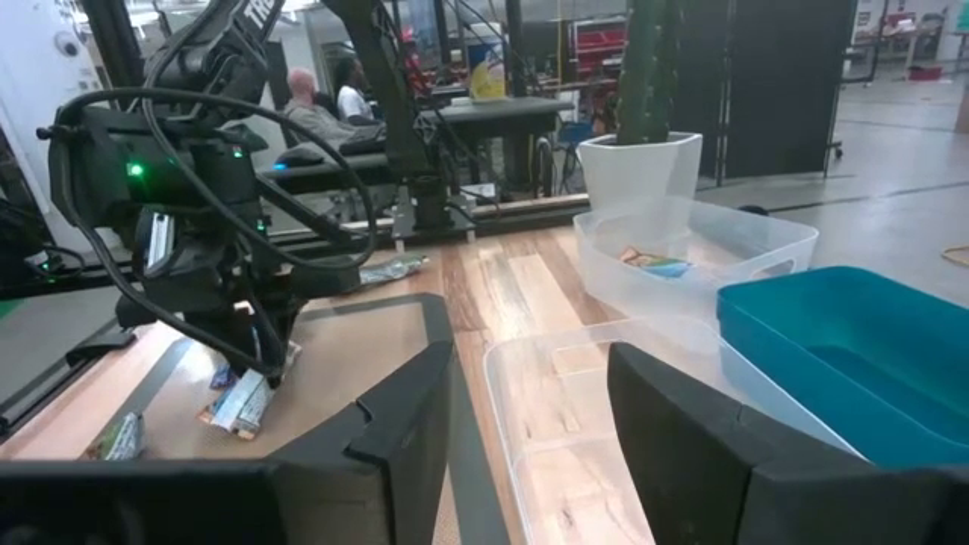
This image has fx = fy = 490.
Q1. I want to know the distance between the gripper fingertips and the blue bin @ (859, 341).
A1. ~15.7 inches

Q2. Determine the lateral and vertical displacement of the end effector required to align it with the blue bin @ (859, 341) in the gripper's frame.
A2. right by 11.1 inches, down by 5.1 inches

